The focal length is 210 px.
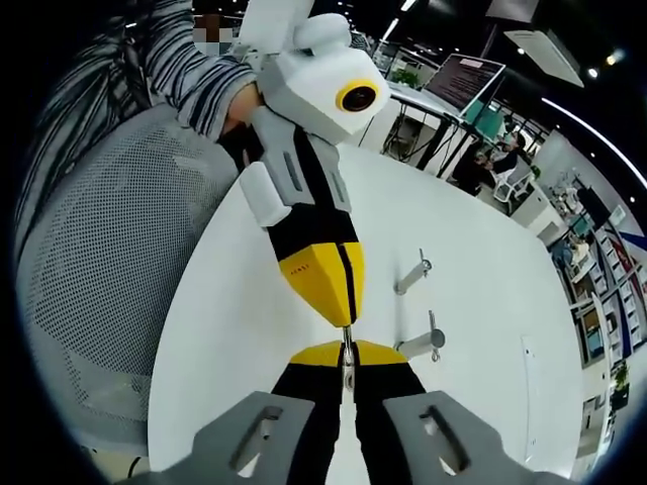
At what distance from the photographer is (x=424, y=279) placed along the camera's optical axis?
0.29 m

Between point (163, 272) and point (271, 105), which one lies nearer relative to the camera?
point (271, 105)

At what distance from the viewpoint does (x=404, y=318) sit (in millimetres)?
247

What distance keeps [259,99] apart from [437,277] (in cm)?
31.8

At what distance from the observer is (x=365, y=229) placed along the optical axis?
319 millimetres

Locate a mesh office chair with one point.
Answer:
(102, 254)

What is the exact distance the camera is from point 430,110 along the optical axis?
43.7 cm

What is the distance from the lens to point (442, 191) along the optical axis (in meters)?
0.49

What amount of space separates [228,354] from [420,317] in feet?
0.75

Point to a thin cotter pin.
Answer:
[346,371]

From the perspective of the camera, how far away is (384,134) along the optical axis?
175.9 cm

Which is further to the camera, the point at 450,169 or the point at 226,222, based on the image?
the point at 450,169

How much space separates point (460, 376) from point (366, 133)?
2013 millimetres

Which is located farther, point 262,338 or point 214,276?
point 214,276

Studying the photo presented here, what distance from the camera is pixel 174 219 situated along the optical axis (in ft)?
0.69

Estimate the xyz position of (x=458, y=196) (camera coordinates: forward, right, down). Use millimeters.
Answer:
(517, 338, -141)

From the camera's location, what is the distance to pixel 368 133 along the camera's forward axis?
1.79 m

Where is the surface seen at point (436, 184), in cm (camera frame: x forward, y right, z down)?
(50.6, 26.1, -16.5)

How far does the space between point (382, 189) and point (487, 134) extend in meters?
1.56
